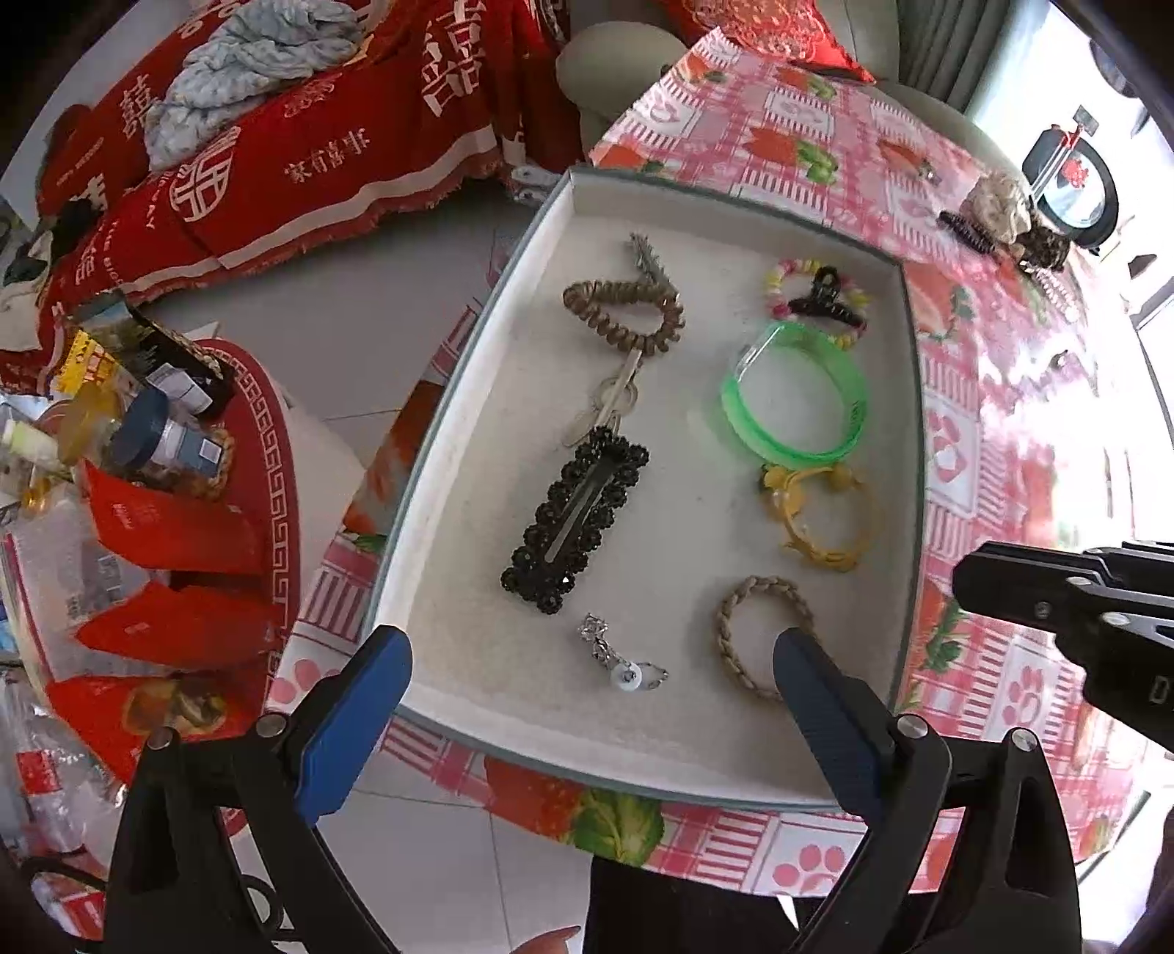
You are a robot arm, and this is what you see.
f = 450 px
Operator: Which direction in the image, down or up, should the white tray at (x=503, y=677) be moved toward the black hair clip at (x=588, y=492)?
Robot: Up.
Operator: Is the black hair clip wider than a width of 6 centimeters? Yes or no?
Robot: No.
